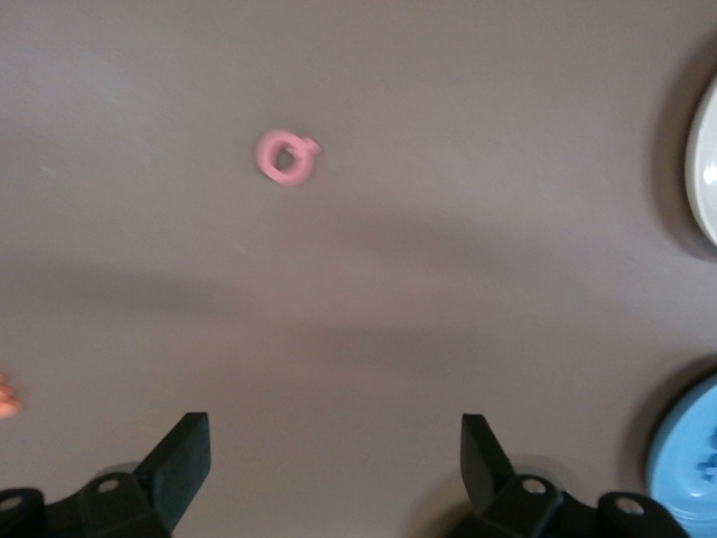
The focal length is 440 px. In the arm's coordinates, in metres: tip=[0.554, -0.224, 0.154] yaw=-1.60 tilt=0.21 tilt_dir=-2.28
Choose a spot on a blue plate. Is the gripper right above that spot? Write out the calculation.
Blue plate: at (683, 451)
Where the gripper would land: (312, 311)
Gap right in the image ≈ 0.341 m
Gap up in the image ≈ -0.159 m
Image right, in the arm's axes = (cos(yaw), sin(yaw)) = (cos(-1.60), sin(-1.60)) = (-0.029, -1.000)
Image up, in the arm's axes = (-sin(yaw), cos(yaw)) = (1.000, -0.029)
Move = gap right × image right + gap up × image up = 0.341 × (-0.029, -1.000) + (-0.159) × (1.000, -0.029) = (-0.169, -0.336) m
Target = tip + move = (0.554, -0.224) + (-0.169, -0.336) = (0.385, -0.560) m
Length of the move = √((-0.169)² + (-0.336)²) = 0.376 m
Lined up (within 0.02 m)? 0.376 ≥ 0.02, so no
